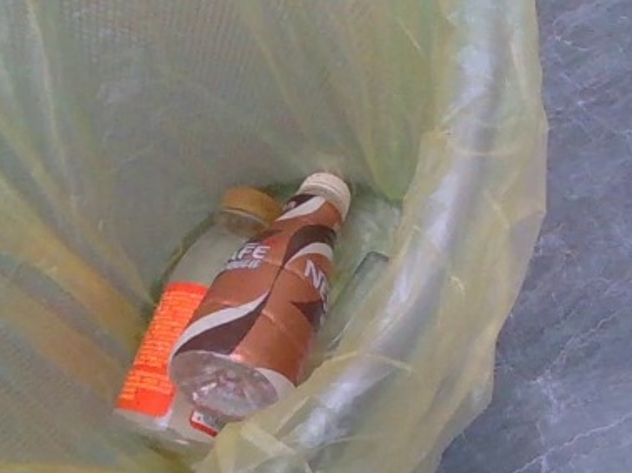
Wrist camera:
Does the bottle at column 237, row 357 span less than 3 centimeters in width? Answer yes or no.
no
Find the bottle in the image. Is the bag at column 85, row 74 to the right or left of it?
left
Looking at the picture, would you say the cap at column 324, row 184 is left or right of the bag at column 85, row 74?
right
